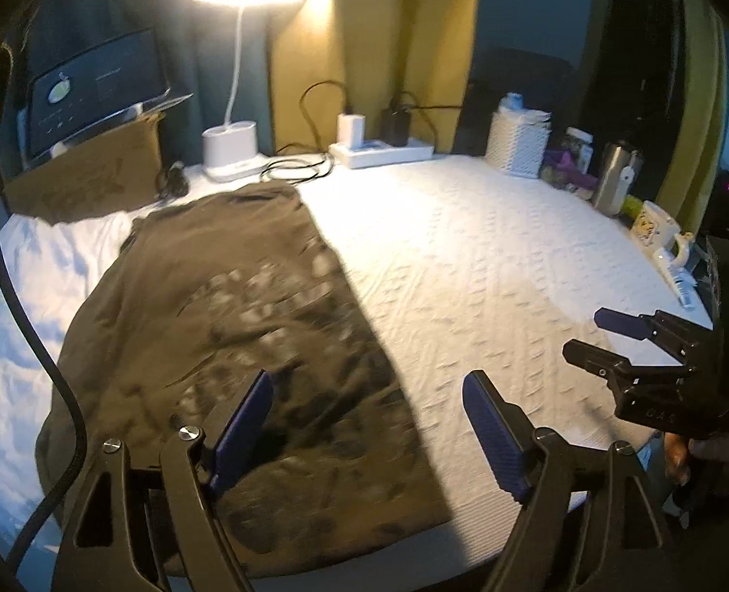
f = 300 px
the point at (217, 115) range from camera ... 390 millimeters.
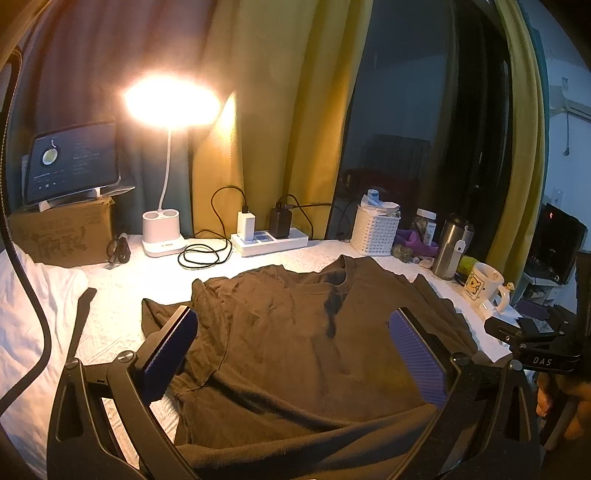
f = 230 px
the point at (471, 135) range from camera ... 770 millimeters.
